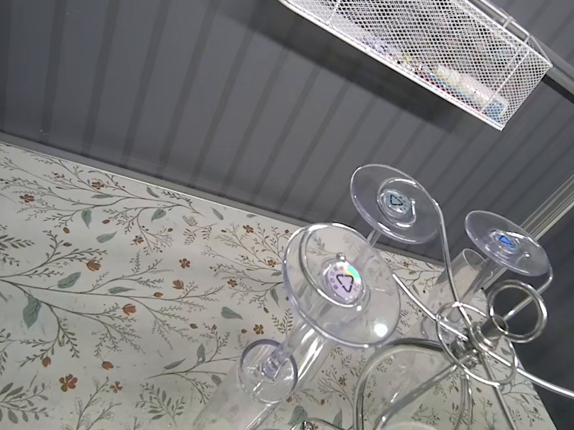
Prompt: Depth-wise, the spot at (276, 72) or the spot at (559, 224): which comes first?
Response: spot at (276, 72)

Prompt: Find the distance between the spot at (127, 191) and the camera. Report lengths in cm.
Response: 67.0

Prompt: what depth is the spot at (320, 153) at
Report lengths in cm.
Response: 75.3

Prompt: Tell me how far into the scene the spot at (330, 240) sits, measured from the camera. Report lengths in cm.
Response: 23.3

